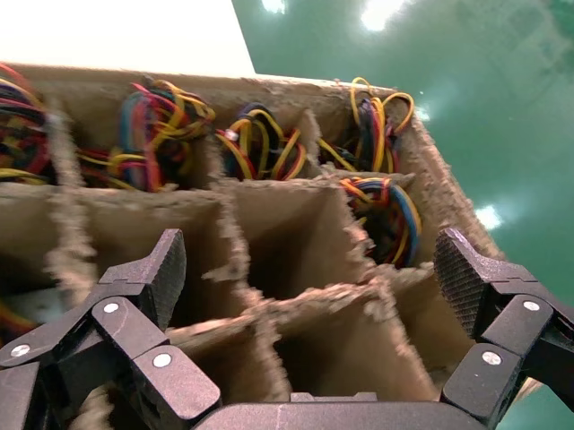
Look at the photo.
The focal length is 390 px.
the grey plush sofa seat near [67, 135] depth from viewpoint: not visible
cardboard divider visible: yes
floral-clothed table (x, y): not in frame
